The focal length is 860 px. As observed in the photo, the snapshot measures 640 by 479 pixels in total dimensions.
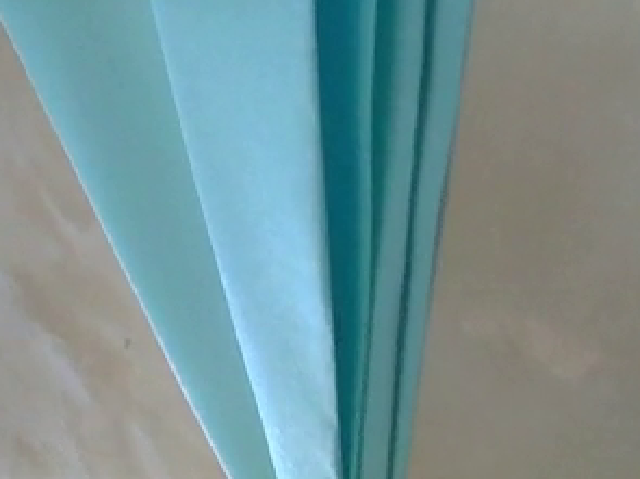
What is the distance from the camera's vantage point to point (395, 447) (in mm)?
79

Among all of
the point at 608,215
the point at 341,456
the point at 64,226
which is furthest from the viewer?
the point at 64,226

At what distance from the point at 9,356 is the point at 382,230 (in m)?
0.083

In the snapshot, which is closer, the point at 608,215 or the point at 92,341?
the point at 608,215

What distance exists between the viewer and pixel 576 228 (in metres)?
0.063

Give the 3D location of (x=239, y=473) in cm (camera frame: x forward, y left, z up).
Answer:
(9.4, 0.9, -2.6)

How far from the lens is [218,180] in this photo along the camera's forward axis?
86mm

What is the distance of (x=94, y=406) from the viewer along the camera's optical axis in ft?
0.384

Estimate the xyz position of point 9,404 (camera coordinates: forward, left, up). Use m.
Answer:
(0.137, 0.051, -0.027)

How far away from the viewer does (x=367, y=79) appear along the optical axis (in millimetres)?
70

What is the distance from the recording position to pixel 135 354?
107mm

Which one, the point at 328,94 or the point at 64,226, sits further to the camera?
the point at 64,226

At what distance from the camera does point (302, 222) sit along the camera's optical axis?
0.256 ft

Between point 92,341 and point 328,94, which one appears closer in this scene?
point 328,94

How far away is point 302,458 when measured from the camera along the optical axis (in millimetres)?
85

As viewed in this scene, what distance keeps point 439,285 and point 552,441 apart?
0.015 metres

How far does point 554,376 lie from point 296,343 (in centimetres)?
2.6

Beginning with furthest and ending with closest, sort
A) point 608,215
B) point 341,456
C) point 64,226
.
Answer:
1. point 64,226
2. point 341,456
3. point 608,215

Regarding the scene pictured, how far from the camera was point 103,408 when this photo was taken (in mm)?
116

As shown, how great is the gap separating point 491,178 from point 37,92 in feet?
0.217

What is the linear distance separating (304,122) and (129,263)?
37 mm

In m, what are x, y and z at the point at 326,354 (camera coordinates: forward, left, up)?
(0.080, -0.001, -0.011)

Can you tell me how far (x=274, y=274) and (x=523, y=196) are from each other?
27mm
